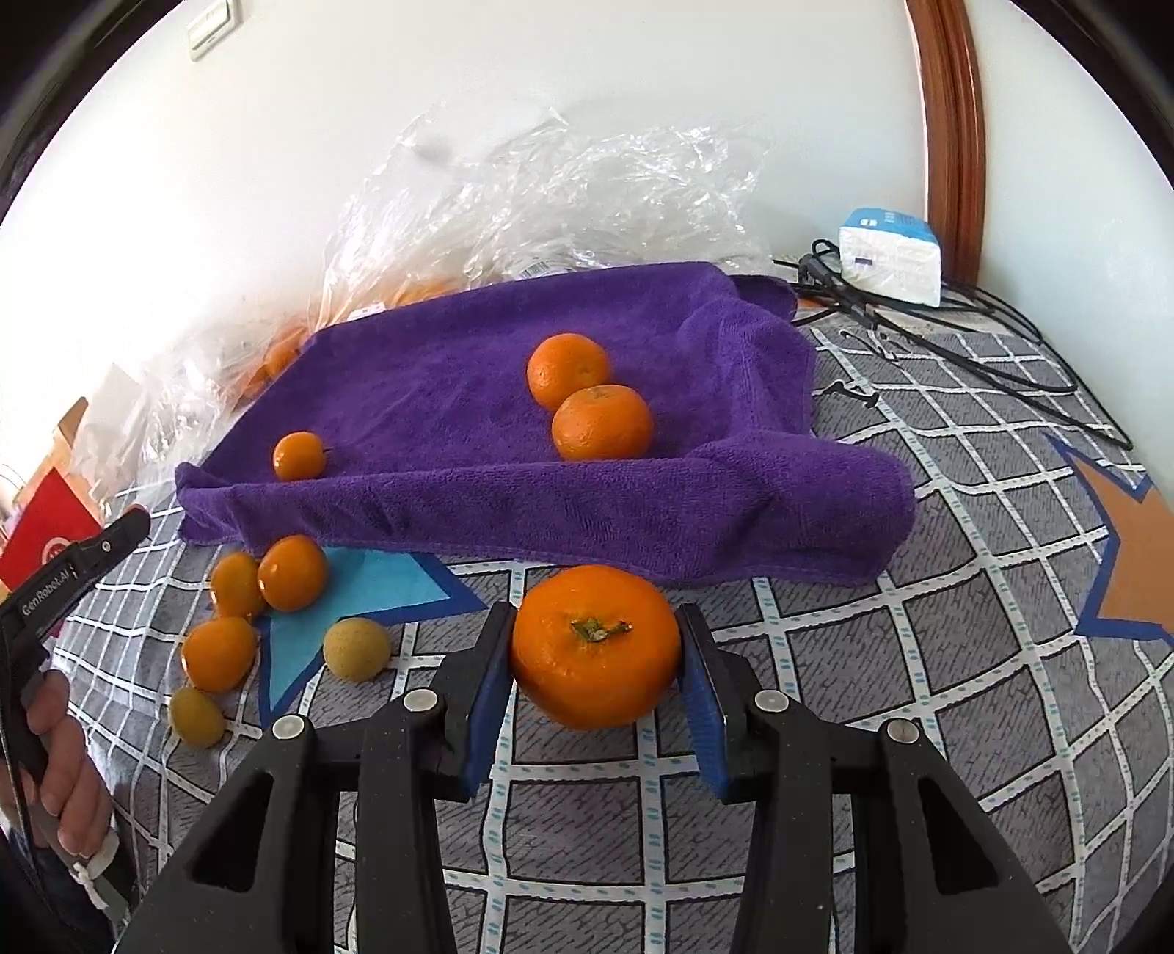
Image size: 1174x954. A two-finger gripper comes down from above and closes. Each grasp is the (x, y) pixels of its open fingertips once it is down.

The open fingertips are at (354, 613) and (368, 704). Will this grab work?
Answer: Yes

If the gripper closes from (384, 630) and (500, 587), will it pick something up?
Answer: No

